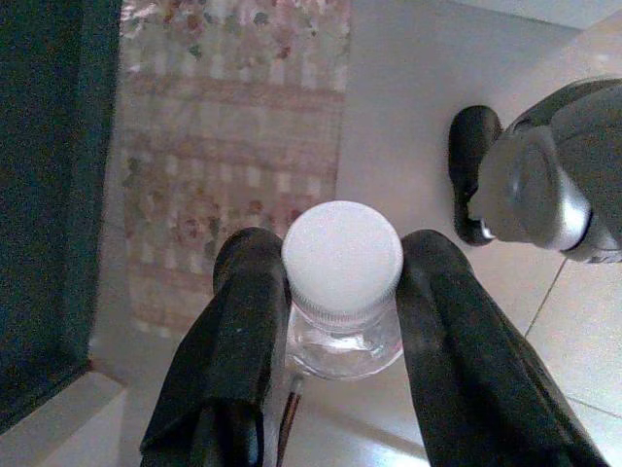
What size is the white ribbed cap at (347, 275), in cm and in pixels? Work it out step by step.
Real span: about 3.0 cm
Opposite edges: (329, 203), (361, 327)
Span in the image = sqrt((361 - 329)^2 + (327 - 203)^2) = 128 px
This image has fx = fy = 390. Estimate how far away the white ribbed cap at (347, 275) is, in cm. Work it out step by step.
Depth = focal length * real span / span in the image = 390 * 3.0 / 128 = 9.1 cm
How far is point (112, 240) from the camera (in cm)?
75.3
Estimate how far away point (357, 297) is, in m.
0.085
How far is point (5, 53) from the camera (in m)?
0.502
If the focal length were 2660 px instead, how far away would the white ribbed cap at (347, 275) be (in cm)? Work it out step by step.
Depth = focal length * real span / span in the image = 2660 * 3.0 / 128 = 62.3 cm
